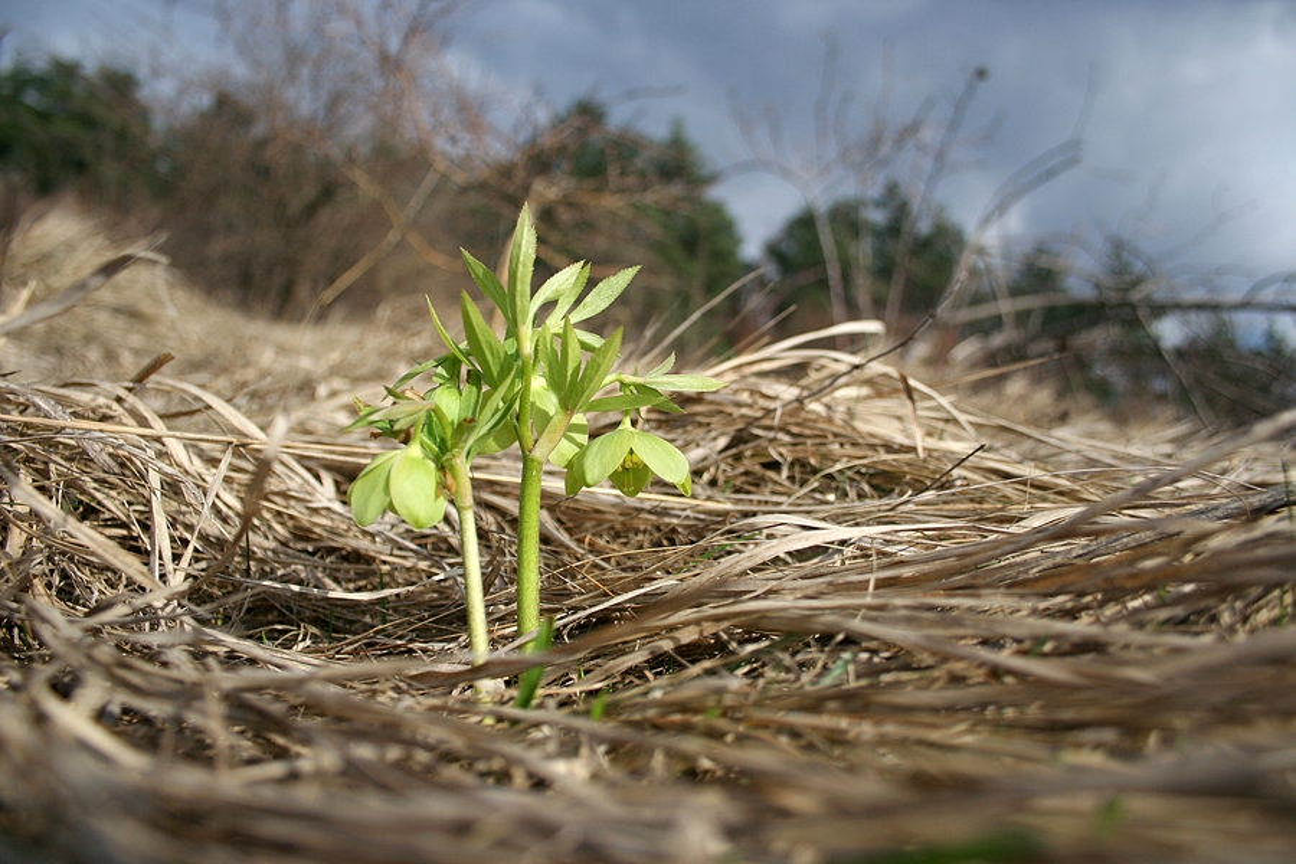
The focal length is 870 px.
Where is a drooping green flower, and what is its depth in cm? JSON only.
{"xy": [628, 462], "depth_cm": 34.6}
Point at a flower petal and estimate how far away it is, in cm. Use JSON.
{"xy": [416, 490], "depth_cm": 29.0}
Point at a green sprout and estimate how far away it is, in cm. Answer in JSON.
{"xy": [520, 414], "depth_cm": 32.0}
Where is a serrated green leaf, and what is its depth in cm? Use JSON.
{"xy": [522, 270], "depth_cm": 32.0}
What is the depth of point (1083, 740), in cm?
22.8
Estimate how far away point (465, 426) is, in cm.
31.7
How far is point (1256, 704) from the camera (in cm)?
21.6
